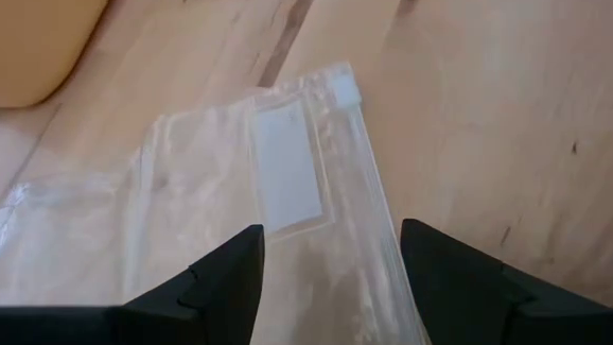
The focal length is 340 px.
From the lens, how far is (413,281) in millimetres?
95

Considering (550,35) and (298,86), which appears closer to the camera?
(550,35)

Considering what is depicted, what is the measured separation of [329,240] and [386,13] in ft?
0.361

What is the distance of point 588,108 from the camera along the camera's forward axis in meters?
0.116

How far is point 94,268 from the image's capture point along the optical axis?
16.5 centimetres

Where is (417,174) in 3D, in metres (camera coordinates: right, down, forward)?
(0.041, 0.001, 0.128)

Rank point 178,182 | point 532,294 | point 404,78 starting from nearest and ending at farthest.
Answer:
point 532,294, point 404,78, point 178,182

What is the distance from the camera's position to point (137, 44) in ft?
0.771

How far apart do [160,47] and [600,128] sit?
230mm

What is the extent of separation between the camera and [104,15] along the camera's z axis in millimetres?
271

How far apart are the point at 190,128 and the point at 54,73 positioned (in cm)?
14.8

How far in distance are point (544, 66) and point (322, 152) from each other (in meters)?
0.087

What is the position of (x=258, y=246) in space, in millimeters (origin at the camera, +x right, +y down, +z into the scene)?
(-14, 21, 95)

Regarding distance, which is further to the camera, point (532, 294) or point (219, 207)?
point (219, 207)

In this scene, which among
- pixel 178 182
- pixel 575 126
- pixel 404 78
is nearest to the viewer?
pixel 575 126

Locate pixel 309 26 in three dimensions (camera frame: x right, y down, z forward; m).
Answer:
(0.001, -0.076, 0.180)

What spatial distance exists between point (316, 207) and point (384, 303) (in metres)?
0.043

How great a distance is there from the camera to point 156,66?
8.50 inches

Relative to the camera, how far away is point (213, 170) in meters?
0.164

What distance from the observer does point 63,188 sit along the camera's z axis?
20.2 cm

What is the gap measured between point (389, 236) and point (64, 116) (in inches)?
9.31

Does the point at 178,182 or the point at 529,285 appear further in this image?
the point at 178,182

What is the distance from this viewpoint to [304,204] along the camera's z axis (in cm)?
13.9
